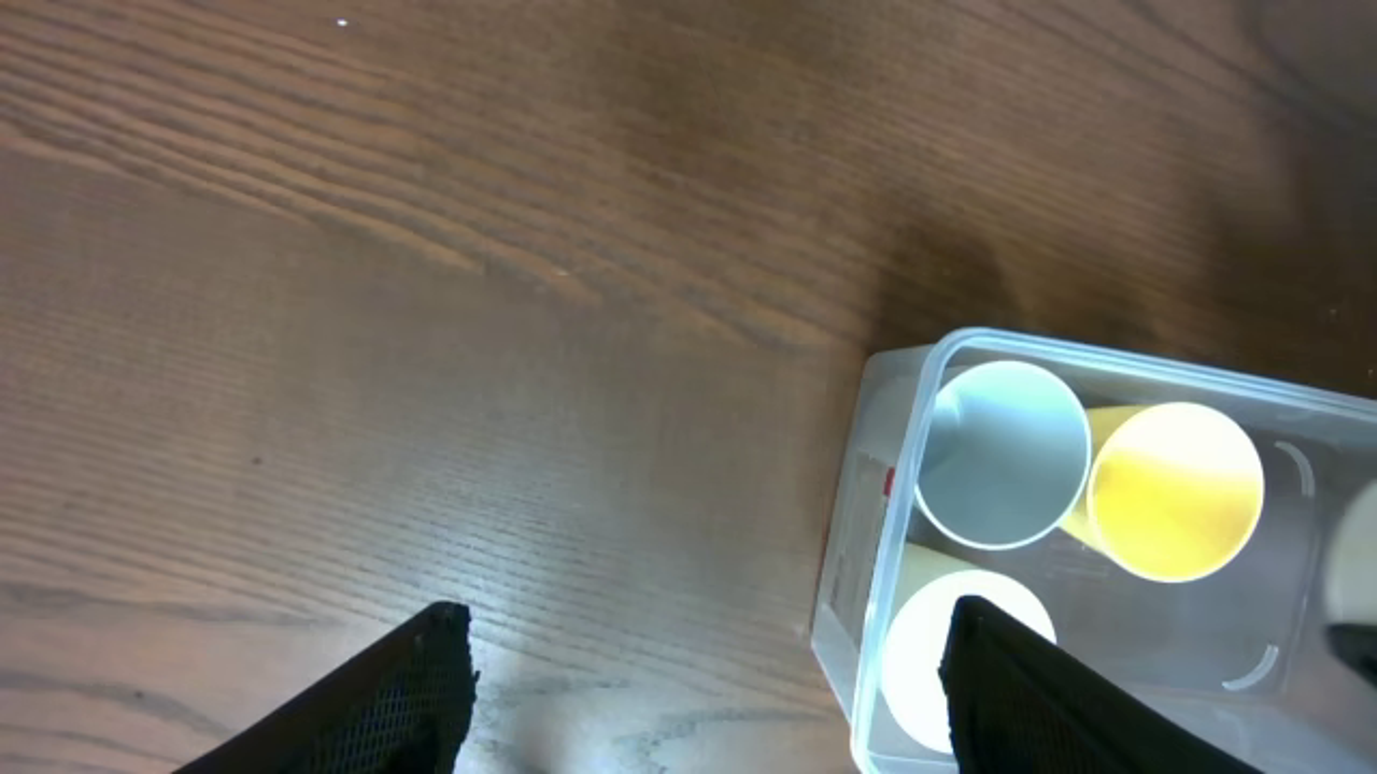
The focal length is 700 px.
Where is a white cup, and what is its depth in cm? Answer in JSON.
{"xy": [1005, 454], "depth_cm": 32.4}
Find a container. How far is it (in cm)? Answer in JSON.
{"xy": [1208, 643], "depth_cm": 40.2}
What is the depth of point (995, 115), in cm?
36.3
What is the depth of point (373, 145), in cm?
32.2
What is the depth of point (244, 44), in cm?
31.2
